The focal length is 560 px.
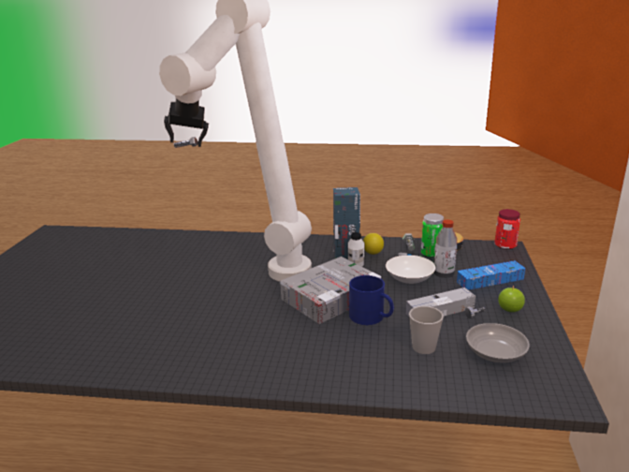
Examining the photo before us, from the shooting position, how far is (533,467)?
1997mm

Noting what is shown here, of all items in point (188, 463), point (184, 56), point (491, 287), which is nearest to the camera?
point (184, 56)

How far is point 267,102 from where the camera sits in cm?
143.7

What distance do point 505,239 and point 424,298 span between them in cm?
47.0

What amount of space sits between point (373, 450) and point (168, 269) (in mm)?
1046

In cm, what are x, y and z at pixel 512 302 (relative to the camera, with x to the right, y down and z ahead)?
(49.3, 16.7, 138.6)

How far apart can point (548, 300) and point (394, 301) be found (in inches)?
16.01

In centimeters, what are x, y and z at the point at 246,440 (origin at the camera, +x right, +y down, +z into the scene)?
(-26.0, 78.6, 215.9)

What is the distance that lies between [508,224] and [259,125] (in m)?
0.822

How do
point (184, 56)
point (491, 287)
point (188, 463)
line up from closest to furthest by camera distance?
point (184, 56)
point (491, 287)
point (188, 463)

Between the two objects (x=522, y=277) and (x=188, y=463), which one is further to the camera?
(x=188, y=463)

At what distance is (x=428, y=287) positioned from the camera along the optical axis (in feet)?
5.059

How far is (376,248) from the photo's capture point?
1.705 metres

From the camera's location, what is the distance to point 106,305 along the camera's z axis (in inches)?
59.03

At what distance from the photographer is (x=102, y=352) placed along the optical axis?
4.290 feet

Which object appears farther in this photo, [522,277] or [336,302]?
[522,277]

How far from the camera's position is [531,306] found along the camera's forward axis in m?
1.440

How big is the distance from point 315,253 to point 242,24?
71.6 cm

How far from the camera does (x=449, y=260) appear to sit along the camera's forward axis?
1.569m

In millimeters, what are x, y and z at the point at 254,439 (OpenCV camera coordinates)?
(-232, 784, 2162)

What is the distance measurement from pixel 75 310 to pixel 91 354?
0.741ft

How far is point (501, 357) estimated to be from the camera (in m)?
1.243

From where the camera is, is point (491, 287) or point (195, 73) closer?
point (195, 73)
